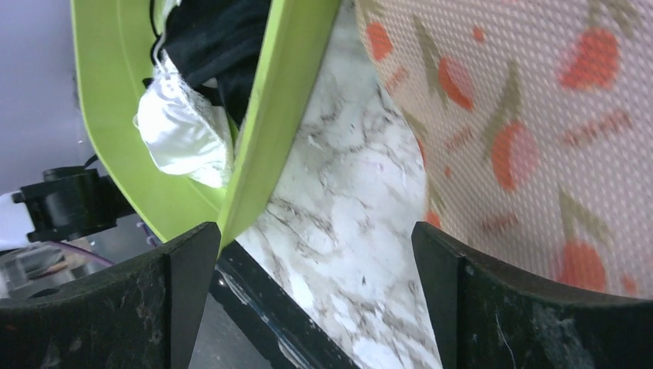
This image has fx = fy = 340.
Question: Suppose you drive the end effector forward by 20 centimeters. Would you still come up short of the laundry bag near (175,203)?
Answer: No.

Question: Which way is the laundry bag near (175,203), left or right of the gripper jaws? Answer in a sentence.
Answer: To center on the laundry bag near (175,203), the arm must translate left.

